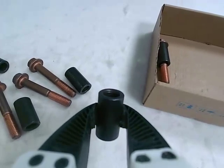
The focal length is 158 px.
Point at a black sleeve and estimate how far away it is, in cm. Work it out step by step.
Pixel: (110, 111)
Opposite edges: (111, 88), (111, 140)
Size in the image = 140 − 88 = 52 px
True size ≈ 4.0 cm
Distance = focal length × true size / size in the image = 158 × 4.0 / 52 = 12.2 cm
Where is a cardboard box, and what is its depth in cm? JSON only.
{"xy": [182, 100], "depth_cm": 14.7}
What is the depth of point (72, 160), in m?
0.073
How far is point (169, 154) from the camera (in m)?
0.077
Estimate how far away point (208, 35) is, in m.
0.224
